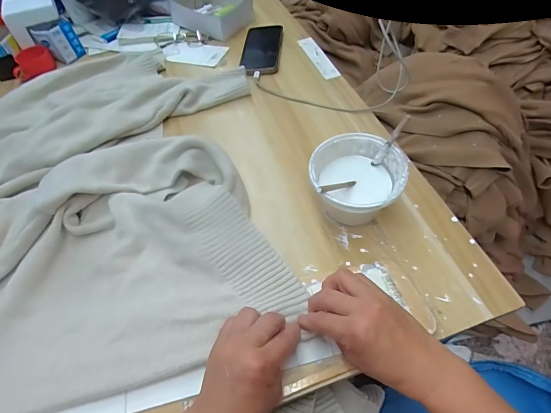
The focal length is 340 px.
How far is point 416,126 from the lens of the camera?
866 mm

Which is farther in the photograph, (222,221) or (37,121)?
(37,121)

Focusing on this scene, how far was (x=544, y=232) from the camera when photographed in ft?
3.86

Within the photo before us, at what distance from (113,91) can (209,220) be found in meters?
0.34

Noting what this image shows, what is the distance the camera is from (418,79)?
0.88 metres

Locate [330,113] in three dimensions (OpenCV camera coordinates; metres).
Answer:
(0.094, -0.159, 0.576)

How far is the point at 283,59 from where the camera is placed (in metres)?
0.69

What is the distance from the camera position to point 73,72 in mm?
682

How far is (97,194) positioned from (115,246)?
78 millimetres

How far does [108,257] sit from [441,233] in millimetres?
428

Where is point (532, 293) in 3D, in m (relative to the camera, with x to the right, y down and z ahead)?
(0.796, 0.270, 1.051)

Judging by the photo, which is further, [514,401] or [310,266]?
[514,401]

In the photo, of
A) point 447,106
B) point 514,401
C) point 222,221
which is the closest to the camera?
point 222,221

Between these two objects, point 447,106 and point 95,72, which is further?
point 447,106

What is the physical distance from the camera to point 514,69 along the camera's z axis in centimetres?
107.3

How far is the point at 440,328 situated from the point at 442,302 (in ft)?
0.10

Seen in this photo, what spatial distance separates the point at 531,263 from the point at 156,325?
128.5 cm

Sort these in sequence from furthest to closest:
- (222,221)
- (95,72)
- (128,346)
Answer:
1. (95,72)
2. (222,221)
3. (128,346)

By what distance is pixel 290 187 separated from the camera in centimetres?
49.7

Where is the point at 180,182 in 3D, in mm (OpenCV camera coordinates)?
(-141, -35, 503)

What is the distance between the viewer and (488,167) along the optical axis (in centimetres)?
81.2

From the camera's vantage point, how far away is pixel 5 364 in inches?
14.61

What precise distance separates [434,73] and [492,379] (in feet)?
2.91
